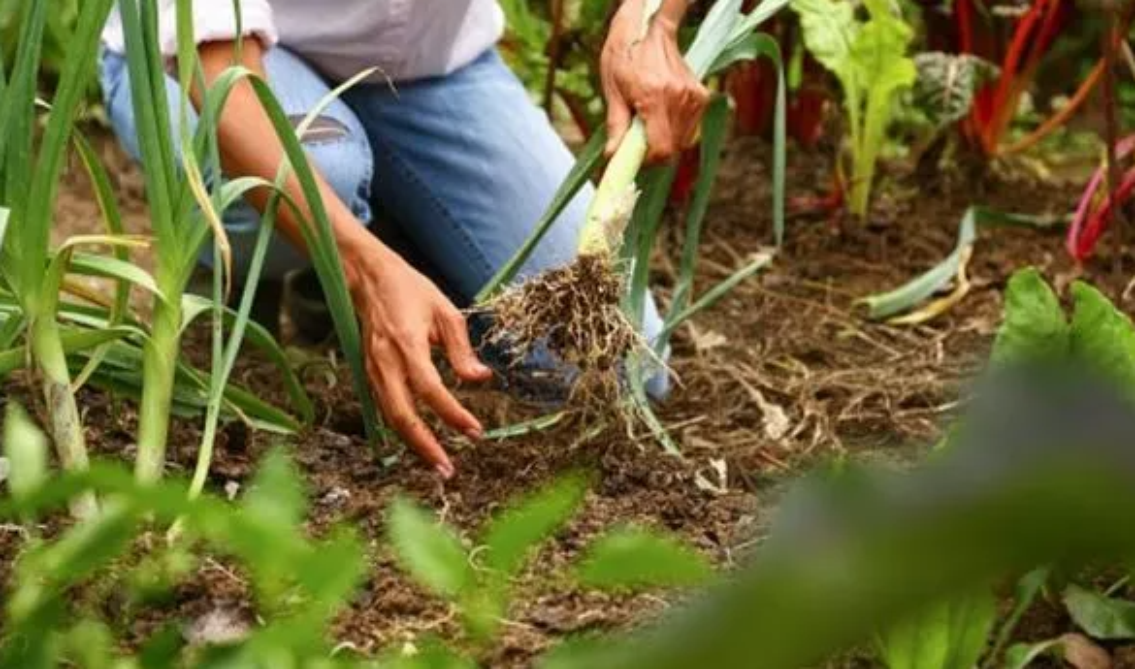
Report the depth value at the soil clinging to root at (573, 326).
1.66 meters
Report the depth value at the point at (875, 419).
2.00 meters
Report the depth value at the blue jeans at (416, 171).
2.14 meters
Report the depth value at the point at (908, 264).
2.41 meters
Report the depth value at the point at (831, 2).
2.39 meters
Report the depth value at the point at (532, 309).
1.67 meters
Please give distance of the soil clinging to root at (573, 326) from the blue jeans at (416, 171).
0.50 meters
